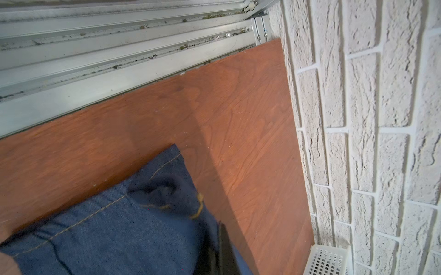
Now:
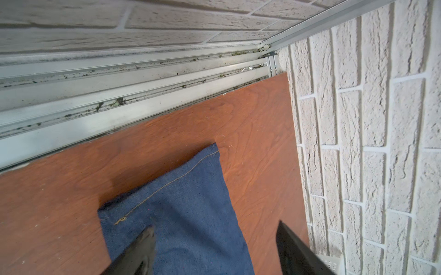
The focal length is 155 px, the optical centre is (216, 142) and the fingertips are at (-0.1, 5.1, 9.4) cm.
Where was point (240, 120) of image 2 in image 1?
[212, 108]
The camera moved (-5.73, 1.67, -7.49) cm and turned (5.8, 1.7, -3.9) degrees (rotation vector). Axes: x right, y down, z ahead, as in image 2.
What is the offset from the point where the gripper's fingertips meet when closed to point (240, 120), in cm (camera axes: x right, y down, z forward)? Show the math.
Same point in image 1: (212, 108)
Lens distortion: small
With the camera's turn undone = (212, 108) rotated by (-5.8, -1.7, 3.9) degrees = (209, 124)
Parallax in x = 209 - 240 = -31 px
Pixels from centre = 209 - 216 = -7 px
Depth = (focal length * move right - pixels from centre * move ahead) / parallax = (155 * (-5.73) - (-7) * (-7.49)) / (-31) = (-888.15 - 52.43) / (-31) = -940.58 / (-31) = 30.3 cm
Right of the camera: about 4.6 cm
Down from the camera: about -4.1 cm
From the fingertips = (right, down, depth) - fingertips = (4.6, -4.1, 30.3) - (-0.1, 5.1, 9.4) = (4.7, -9.2, 20.9) cm
Between the fingers? no
